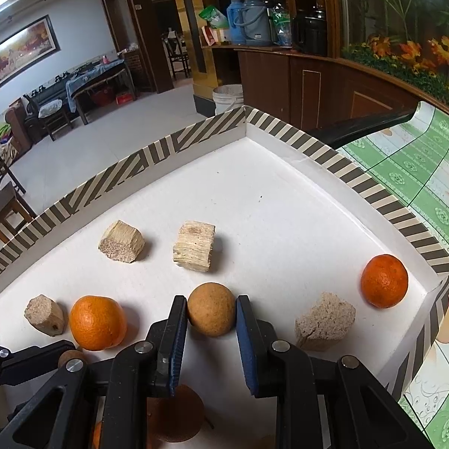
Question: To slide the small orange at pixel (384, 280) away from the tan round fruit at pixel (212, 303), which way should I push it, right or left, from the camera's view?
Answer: right

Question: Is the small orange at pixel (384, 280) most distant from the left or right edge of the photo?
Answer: left

